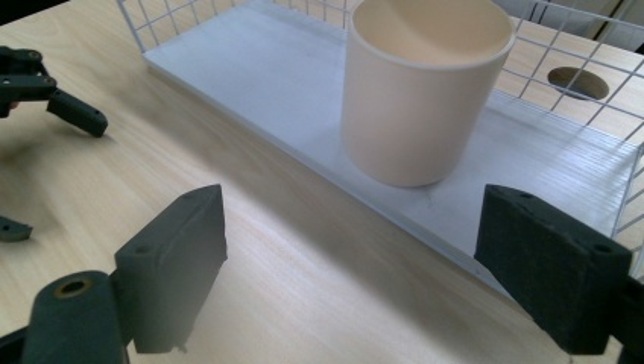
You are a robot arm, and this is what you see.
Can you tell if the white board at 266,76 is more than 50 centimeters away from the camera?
nope
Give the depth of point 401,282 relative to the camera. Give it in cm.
19.3 centimeters
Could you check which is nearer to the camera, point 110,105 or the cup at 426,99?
the cup at 426,99
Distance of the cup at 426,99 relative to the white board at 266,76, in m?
0.178 meters
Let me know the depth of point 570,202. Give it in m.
0.206 meters
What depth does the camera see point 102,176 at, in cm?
24.7 centimeters
